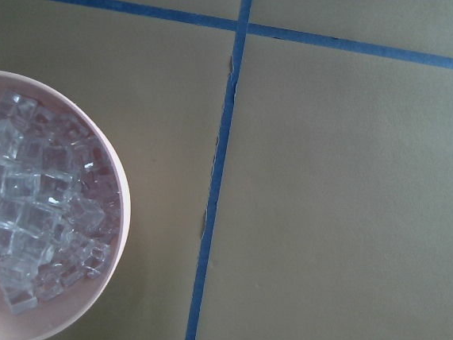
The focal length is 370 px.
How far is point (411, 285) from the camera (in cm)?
36.5
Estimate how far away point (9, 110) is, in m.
0.290
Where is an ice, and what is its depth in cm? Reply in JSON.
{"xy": [5, 209], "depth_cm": 29.7}
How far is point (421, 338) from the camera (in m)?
0.367
